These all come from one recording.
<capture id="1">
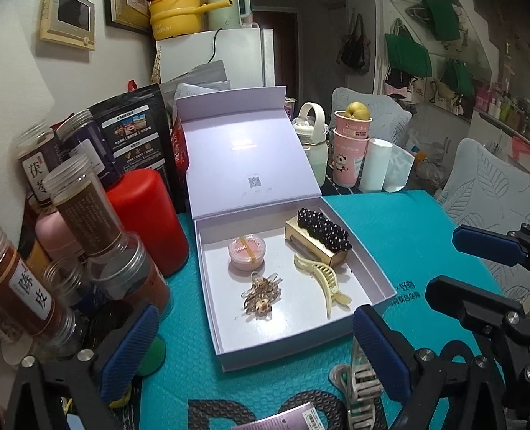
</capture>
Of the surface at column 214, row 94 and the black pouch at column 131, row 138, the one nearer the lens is the black pouch at column 131, row 138.
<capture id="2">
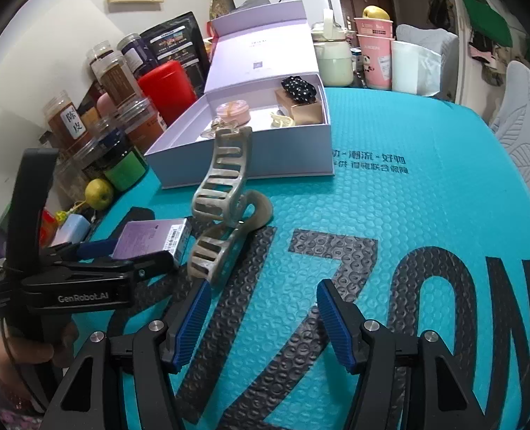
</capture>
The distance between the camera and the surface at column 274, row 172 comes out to 22.6 centimeters.
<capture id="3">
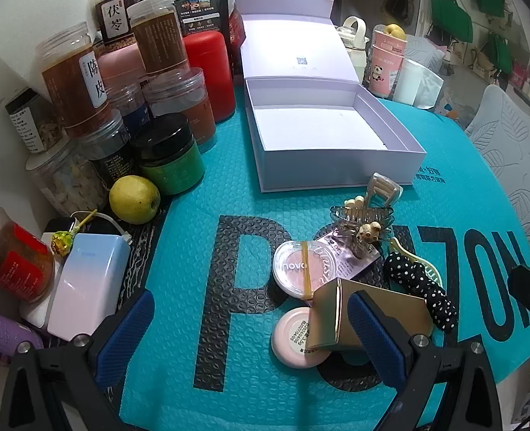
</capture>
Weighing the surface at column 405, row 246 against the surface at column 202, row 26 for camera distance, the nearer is the surface at column 405, row 246.
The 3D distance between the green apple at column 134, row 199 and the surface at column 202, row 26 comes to 35.6 centimeters.
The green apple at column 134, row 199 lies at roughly 21.3 centimeters from the camera.
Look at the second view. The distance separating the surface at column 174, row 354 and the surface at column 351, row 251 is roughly 13.8 centimeters.
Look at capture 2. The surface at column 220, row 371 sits 11.6 centimeters from the camera.
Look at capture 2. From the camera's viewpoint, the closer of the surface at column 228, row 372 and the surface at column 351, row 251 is the surface at column 228, row 372.
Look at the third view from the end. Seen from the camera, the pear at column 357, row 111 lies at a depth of 43.9 centimeters.
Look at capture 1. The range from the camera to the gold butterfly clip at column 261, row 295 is 29.3 centimeters.
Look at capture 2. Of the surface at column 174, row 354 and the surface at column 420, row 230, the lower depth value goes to the surface at column 174, row 354.
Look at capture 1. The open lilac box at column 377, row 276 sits 27.9 centimeters from the camera.
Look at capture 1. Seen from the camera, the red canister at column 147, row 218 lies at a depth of 27.7 centimeters.
